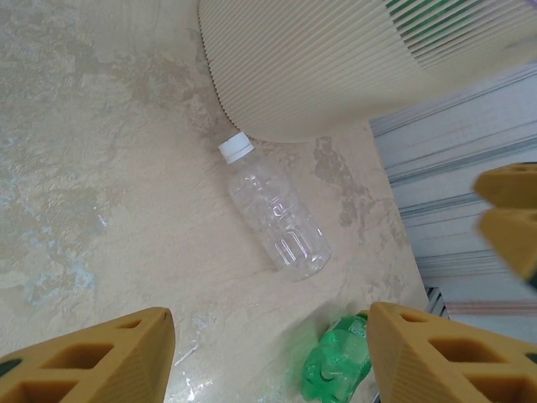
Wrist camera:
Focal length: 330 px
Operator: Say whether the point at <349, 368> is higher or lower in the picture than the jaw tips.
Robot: lower
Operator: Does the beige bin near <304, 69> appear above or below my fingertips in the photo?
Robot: above
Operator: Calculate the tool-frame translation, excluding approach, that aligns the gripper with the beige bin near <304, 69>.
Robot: right by 3.2 cm, up by 4.9 cm
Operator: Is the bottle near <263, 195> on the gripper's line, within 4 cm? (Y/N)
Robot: N
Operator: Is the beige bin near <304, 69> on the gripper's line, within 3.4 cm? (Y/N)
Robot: N
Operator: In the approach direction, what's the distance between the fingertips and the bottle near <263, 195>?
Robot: 23.7 cm
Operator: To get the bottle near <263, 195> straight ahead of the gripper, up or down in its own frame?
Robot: down
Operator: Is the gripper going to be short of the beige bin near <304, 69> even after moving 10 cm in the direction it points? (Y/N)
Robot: Y
